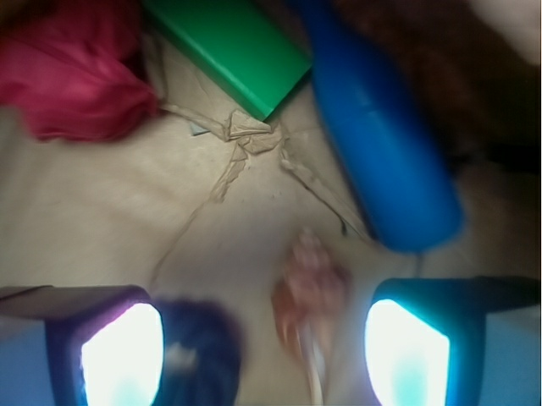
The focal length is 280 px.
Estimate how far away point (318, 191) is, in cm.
12.5
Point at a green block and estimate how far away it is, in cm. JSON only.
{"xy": [228, 46], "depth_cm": 10.5}
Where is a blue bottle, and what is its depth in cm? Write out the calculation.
Pixel: (381, 144)
Opposite edges: (330, 137), (412, 100)
Size in the image = sqrt((412 - 330)^2 + (137 - 100)^2) = 90 px
Actual size ≈ 3.3 cm
Depth = focal length * actual size / size in the image = 280 * 3.3 / 90 = 10.3 cm
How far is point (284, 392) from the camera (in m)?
0.130
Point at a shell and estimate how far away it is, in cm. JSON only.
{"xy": [310, 291], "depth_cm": 12.0}
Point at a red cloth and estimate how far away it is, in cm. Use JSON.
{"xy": [71, 71], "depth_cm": 8.3}
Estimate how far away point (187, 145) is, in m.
0.121
